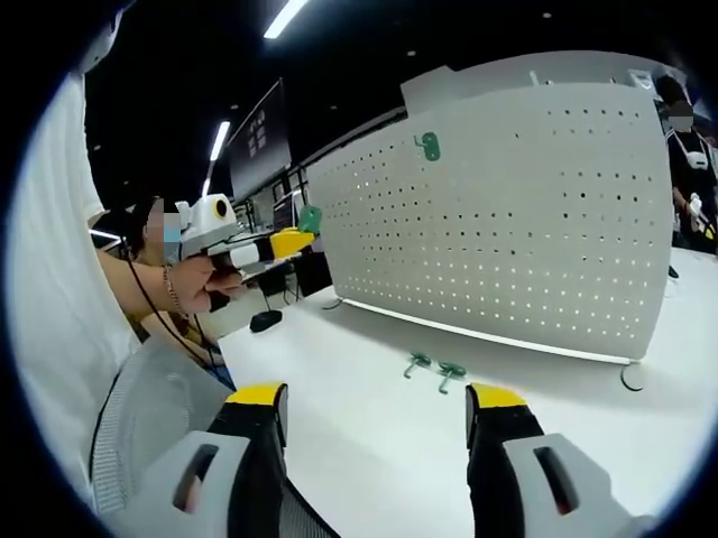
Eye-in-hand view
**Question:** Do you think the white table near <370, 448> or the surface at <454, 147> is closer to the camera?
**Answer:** white table near <370, 448>

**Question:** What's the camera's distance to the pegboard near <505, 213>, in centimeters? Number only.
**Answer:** 27.3

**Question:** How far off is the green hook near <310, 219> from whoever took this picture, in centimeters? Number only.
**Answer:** 25.1

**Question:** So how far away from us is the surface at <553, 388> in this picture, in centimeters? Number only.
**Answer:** 21.6

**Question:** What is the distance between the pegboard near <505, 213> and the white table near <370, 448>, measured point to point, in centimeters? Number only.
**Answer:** 33.6

